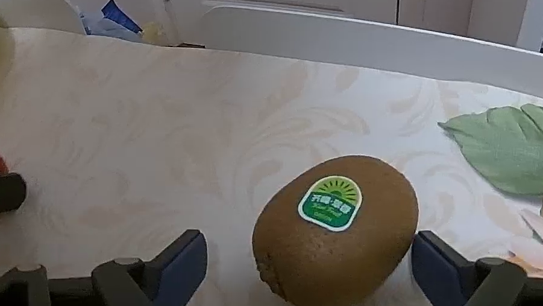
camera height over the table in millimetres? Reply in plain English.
It's 159mm up.
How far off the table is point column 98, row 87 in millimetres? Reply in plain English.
It's 0mm up.
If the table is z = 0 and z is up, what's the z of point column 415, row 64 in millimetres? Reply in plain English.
It's 16mm up.
